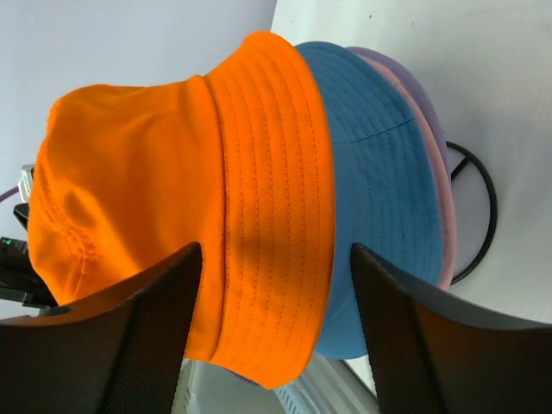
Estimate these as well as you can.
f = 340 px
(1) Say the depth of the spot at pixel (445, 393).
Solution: Maybe 68 millimeters.
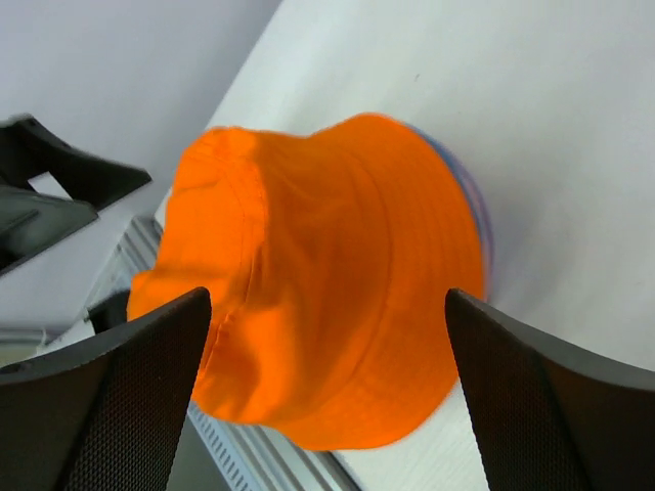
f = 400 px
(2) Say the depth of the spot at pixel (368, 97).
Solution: Maybe 540 millimeters.
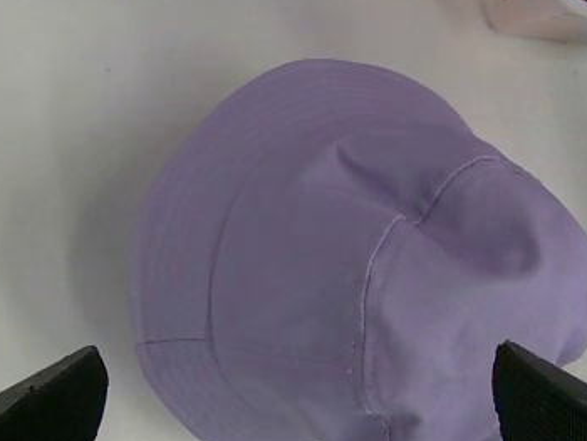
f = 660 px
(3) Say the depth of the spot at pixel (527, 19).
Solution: Maybe 624 millimeters.
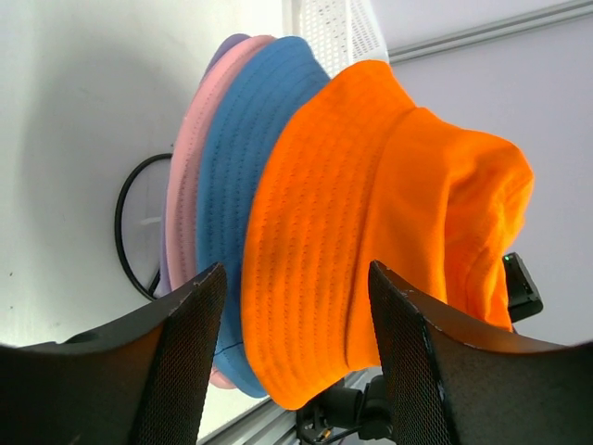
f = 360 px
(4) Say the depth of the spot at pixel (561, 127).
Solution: Maybe 787 millimeters.
